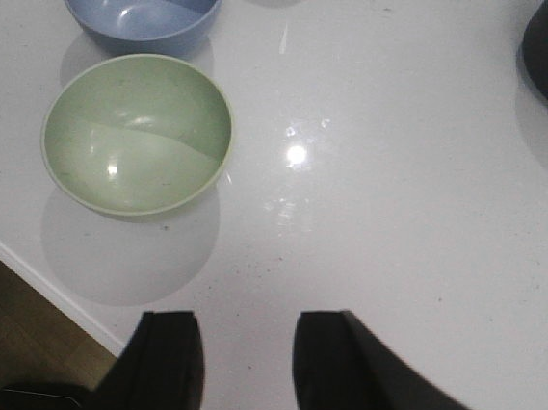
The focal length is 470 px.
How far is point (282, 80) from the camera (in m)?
0.426
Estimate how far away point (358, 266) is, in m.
0.357
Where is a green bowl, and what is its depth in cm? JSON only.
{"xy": [136, 139], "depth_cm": 38.2}
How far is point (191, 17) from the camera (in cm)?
45.2
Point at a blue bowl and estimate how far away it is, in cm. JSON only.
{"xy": [125, 26], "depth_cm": 44.7}
